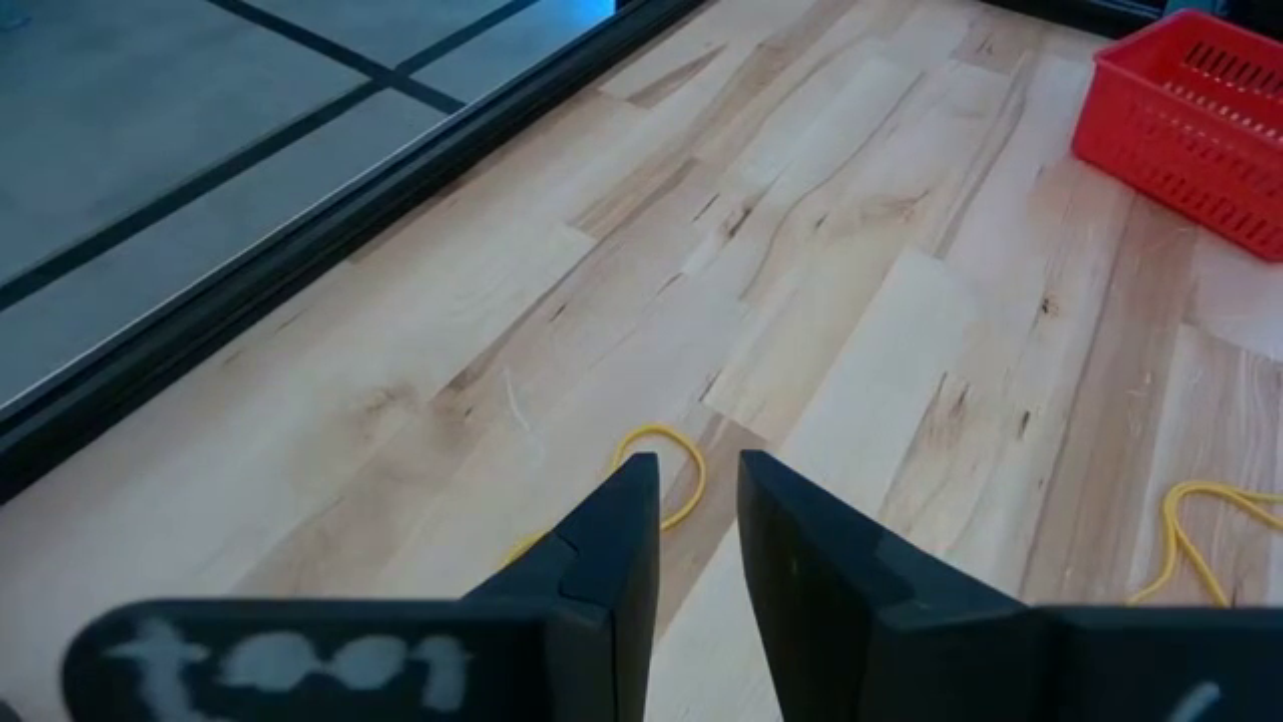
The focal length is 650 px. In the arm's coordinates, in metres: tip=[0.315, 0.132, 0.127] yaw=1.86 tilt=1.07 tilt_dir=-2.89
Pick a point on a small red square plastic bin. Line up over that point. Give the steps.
Small red square plastic bin: pixel (1177, 131)
Where the gripper would land: (655, 698)
Offset right in the image ≈ 0.280 m
Offset up in the image ≈ 0.266 m
Image right, in the arm's axes = (cos(yaw), sin(yaw)) = (cos(1.86), sin(1.86)) = (-0.285, 0.958)
Image up, in the arm's axes = (-sin(yaw), cos(yaw)) = (-0.958, -0.285)
Move = offset right * image right + offset up * image up = 0.280 * (-0.285, 0.958) + 0.266 * (-0.958, -0.285) = (-0.335, 0.192) m
Target = tip + move = (0.315, 0.132) + (-0.335, 0.192) = (-0.020, 0.324) m
Distance to move = sqrt((-0.335)^2 + 0.192^2) = 0.386 m
Lined up already (within 0.02 m)? 0.386 >= 0.02, so no
